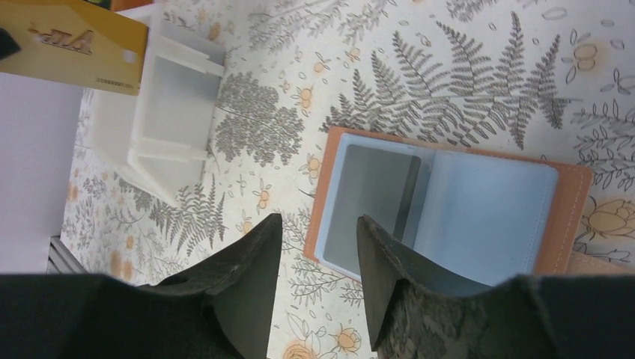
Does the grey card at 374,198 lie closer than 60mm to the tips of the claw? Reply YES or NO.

NO

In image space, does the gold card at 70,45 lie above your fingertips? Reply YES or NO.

YES

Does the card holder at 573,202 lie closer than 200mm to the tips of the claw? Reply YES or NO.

YES

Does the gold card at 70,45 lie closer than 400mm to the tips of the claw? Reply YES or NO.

YES

